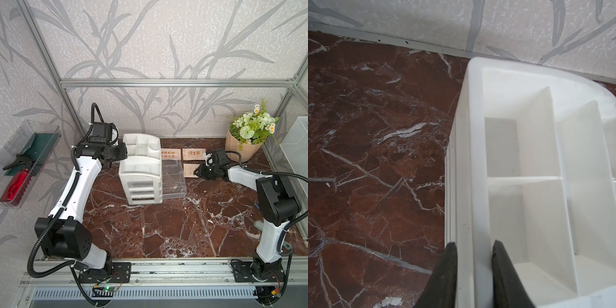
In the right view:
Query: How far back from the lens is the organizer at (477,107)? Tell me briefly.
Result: Maybe 9.9 centimeters.
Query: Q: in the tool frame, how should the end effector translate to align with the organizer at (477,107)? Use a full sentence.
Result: 0.2 centimeters to the right and 6.5 centimeters up should do it.
